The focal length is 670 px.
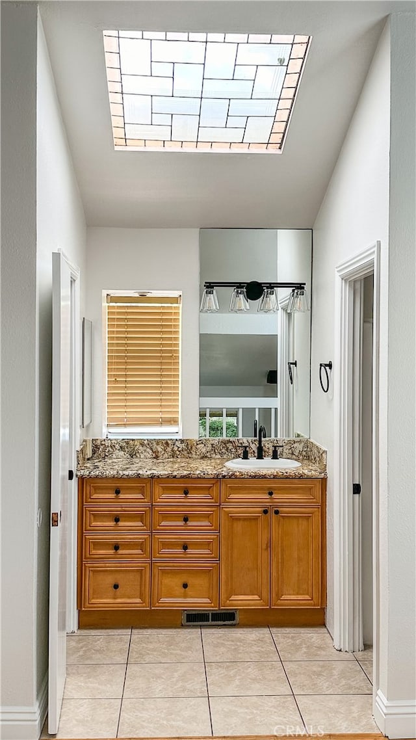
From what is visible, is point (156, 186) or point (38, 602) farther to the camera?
point (156, 186)

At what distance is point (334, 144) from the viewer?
11.9 feet

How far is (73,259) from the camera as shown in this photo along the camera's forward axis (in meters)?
3.83

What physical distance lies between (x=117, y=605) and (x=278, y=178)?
265 cm

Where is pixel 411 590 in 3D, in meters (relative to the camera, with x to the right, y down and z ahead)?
(0.84, 0.91, 2.79)

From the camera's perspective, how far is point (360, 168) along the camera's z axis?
3.26 meters

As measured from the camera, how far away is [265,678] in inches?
128

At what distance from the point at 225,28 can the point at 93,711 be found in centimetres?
300

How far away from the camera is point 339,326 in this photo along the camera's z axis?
12.0ft

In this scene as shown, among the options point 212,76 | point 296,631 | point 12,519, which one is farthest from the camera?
point 296,631

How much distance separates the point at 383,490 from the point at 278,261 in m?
2.04

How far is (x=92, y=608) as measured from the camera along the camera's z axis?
12.7 ft

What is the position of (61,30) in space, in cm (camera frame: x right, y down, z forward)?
(-62, -144, 286)

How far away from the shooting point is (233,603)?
3887 mm

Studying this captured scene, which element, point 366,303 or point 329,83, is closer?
point 329,83

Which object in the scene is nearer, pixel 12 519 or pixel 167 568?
pixel 12 519

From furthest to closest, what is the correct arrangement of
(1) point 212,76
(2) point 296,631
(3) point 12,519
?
(2) point 296,631 → (1) point 212,76 → (3) point 12,519

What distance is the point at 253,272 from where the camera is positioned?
14.6 feet

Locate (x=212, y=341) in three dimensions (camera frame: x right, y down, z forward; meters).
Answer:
(0.03, -0.19, 4.49)

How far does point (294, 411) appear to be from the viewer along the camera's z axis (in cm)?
447

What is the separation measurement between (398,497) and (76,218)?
2396mm

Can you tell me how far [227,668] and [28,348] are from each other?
189cm

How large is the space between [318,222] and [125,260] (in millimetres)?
1281
